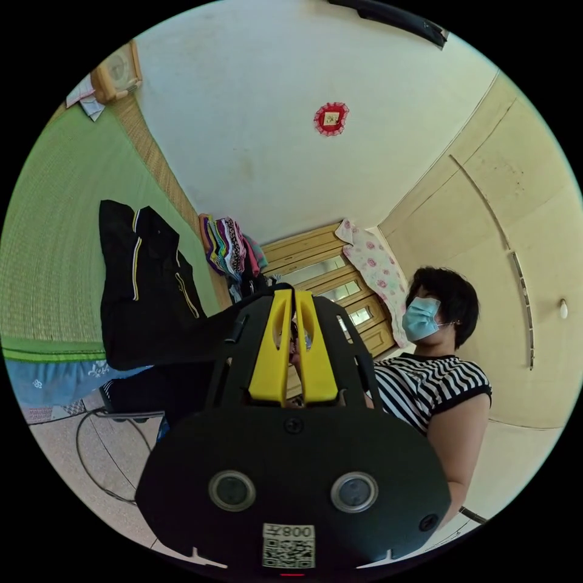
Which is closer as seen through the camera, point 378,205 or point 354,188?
point 354,188

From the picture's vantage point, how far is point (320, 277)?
2.12 meters

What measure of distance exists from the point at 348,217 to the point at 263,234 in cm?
131.7

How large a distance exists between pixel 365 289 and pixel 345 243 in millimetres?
687

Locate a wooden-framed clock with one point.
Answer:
[118, 70]

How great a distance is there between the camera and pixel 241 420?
48 millimetres

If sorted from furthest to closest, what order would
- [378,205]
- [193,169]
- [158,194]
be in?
[378,205] → [193,169] → [158,194]

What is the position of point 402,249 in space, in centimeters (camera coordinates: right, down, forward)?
(207.4, -94.0, 279.5)

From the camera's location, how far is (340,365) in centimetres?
7.3

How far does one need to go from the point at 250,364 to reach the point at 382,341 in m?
2.37

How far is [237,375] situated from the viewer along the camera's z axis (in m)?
0.07

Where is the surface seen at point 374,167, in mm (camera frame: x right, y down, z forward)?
(855, -1393, 1384)

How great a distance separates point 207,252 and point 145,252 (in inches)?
31.82

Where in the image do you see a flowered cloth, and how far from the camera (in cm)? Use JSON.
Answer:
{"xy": [376, 273], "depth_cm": 211.1}

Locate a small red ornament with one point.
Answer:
(331,118)

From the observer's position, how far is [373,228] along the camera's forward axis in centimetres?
316.5

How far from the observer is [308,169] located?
118.3 centimetres

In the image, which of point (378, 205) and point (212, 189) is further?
point (378, 205)

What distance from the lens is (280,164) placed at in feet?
3.40

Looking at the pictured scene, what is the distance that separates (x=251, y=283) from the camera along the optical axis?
1.58 m
